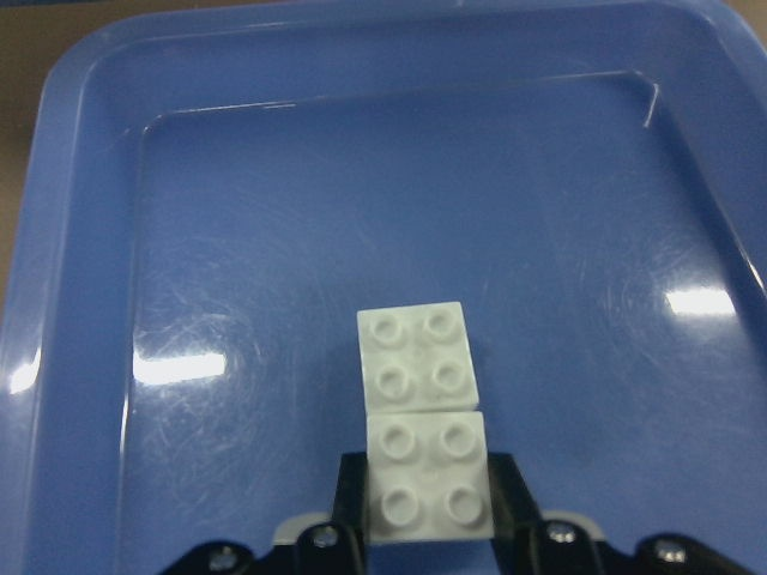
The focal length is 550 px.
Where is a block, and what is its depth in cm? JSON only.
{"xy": [414, 346], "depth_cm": 16.0}
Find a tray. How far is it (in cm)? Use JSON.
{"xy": [257, 174], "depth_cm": 21.3}
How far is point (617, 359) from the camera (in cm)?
18.1
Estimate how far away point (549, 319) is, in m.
0.19
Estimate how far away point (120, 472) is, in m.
0.16
